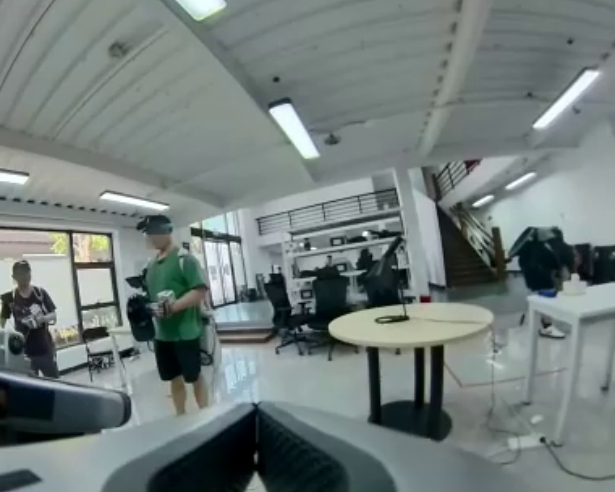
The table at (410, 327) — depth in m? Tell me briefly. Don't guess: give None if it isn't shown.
Close to 1.24 m.
